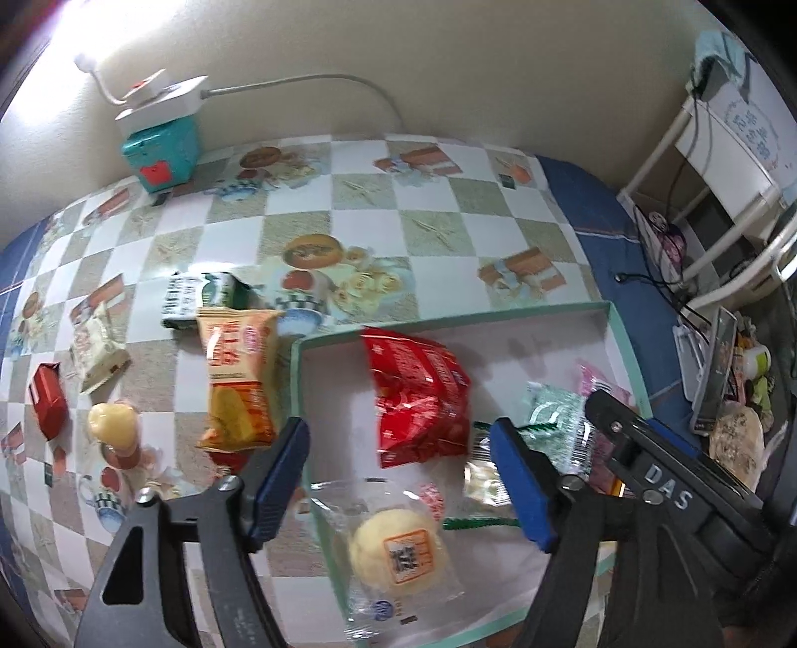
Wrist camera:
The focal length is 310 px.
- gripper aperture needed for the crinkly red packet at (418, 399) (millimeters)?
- 61 millimeters
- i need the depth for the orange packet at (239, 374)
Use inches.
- 7 inches
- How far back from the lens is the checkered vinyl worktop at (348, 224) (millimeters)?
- 268 millimeters
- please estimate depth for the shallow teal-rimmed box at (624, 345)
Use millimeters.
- 239 millimeters
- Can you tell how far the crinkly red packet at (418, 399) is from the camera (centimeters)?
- 18 centimeters
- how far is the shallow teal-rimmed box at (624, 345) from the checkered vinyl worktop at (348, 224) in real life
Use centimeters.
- 29 centimeters
